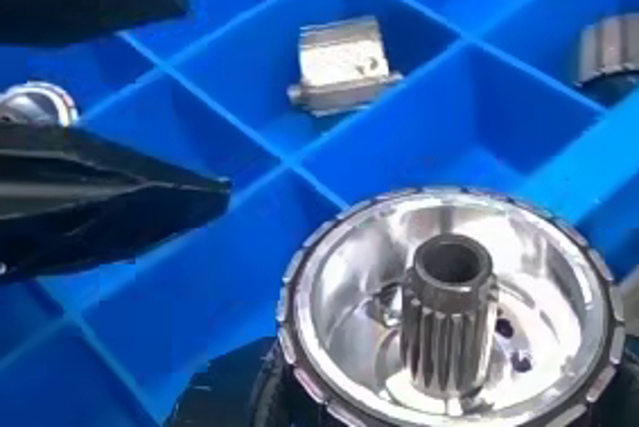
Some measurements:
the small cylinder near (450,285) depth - 3 inches
